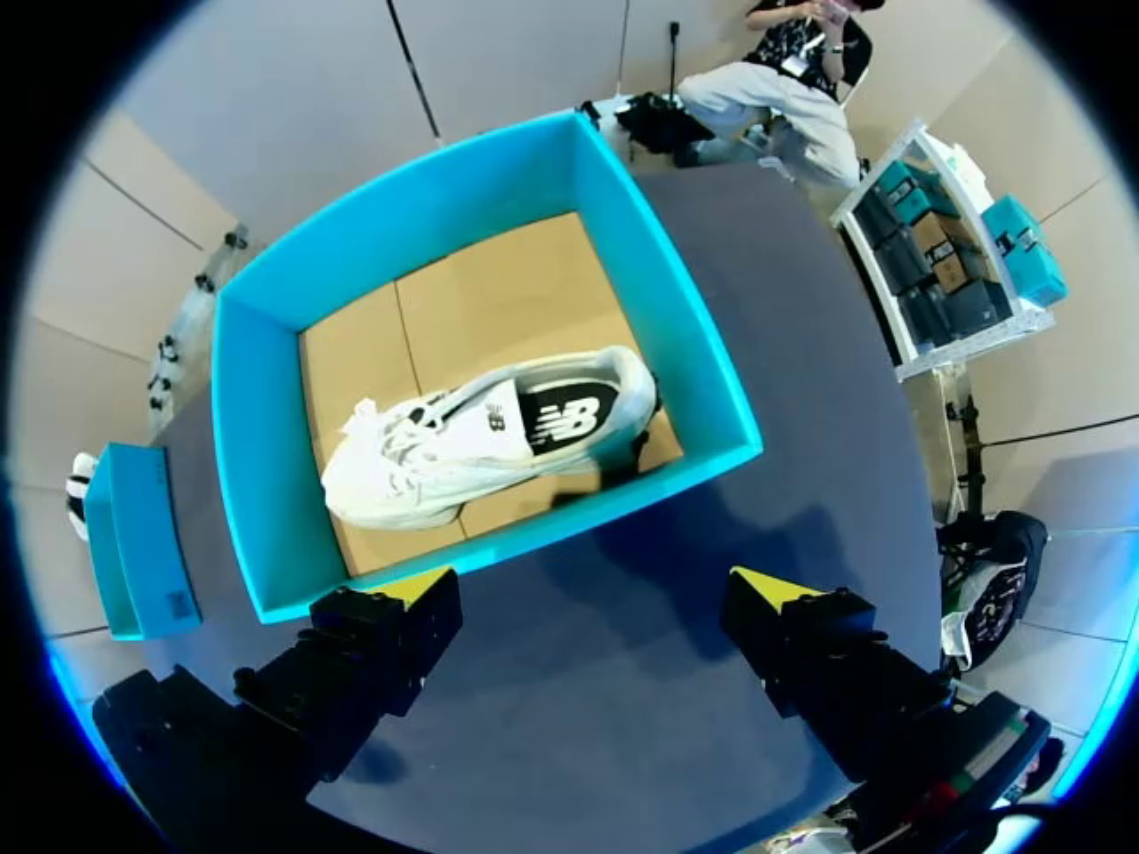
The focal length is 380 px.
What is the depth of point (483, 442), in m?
0.229
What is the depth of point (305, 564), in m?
0.248
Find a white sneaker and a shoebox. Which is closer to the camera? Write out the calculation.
White sneaker: pixel (404, 467), depth ≈ 23.8 cm
Shoebox: pixel (449, 271), depth ≈ 34.2 cm
Depths: 23.8 < 34.2
Answer: white sneaker
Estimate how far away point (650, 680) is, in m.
0.311
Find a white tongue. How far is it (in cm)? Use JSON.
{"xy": [488, 427], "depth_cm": 23.0}
